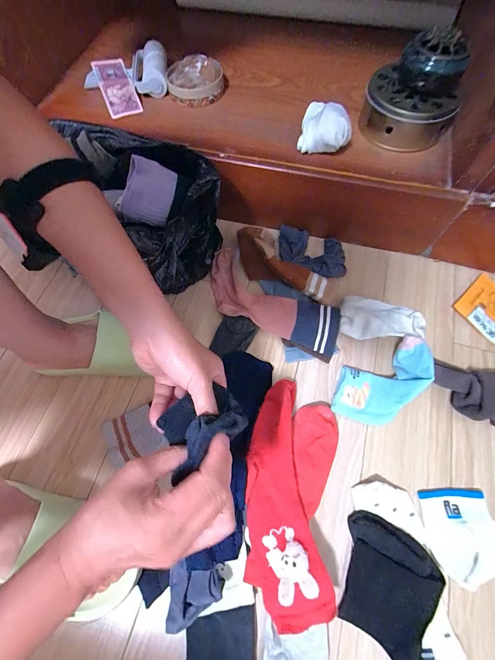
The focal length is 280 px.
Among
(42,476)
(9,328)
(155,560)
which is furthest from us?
(42,476)

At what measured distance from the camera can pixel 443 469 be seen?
40.9 cm

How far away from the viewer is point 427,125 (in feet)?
1.486

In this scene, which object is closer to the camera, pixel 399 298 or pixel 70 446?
pixel 70 446

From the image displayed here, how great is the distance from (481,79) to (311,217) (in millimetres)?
285

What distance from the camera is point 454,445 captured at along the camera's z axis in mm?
422

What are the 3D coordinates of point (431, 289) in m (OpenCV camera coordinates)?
(0.337, -0.074, 0.517)

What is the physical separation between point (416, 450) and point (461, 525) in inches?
3.87

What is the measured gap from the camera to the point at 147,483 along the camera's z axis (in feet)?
0.736

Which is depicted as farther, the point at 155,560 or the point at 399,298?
the point at 399,298

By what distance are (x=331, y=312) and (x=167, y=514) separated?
376mm

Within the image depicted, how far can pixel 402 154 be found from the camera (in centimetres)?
46.9

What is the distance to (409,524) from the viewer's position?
37.9cm

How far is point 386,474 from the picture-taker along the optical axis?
0.406m

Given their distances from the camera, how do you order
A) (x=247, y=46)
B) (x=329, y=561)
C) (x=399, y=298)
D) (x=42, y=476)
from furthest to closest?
(x=247, y=46) > (x=399, y=298) > (x=42, y=476) > (x=329, y=561)

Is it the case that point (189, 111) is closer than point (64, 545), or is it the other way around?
point (64, 545)

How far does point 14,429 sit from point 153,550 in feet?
1.304

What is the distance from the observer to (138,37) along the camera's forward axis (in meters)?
0.544

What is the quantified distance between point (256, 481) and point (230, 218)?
47.8cm

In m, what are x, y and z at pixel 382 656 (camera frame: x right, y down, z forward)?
(0.158, 0.383, 0.330)

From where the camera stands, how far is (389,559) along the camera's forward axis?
35.6 centimetres

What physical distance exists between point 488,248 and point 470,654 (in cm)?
57.3

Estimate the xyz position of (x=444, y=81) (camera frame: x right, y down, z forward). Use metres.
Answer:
(0.293, -0.370, 0.419)
